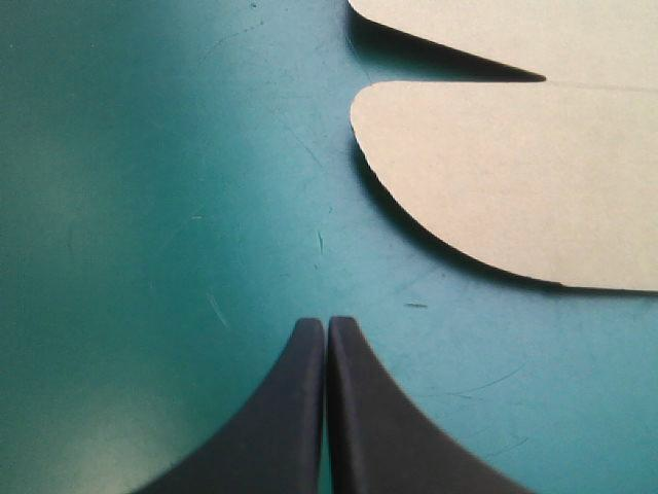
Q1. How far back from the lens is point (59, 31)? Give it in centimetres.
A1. about 28.4 centimetres

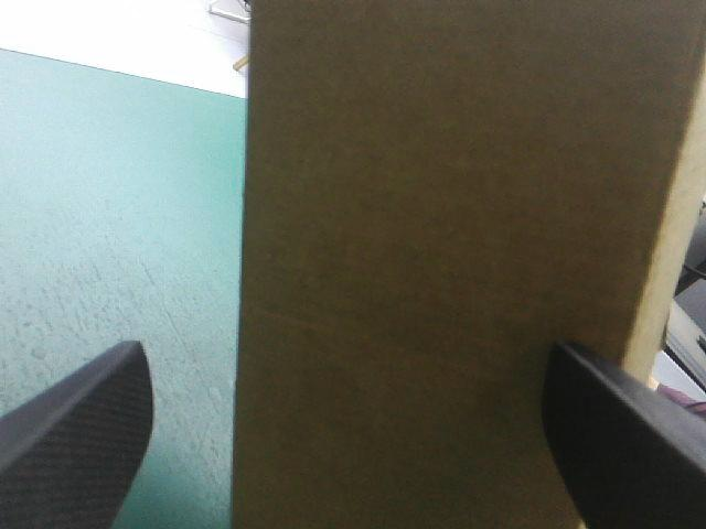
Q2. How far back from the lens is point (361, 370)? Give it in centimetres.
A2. about 14.3 centimetres

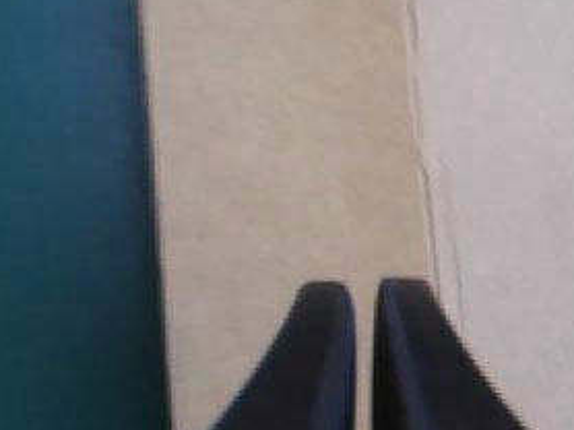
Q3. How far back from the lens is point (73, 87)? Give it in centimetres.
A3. about 30.9 centimetres

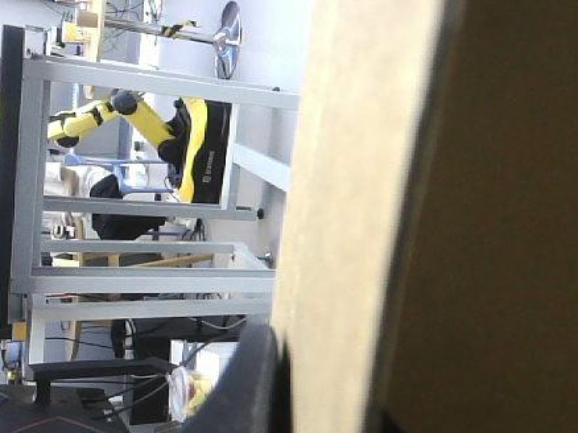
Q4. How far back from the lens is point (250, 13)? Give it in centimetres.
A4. about 351.5 centimetres

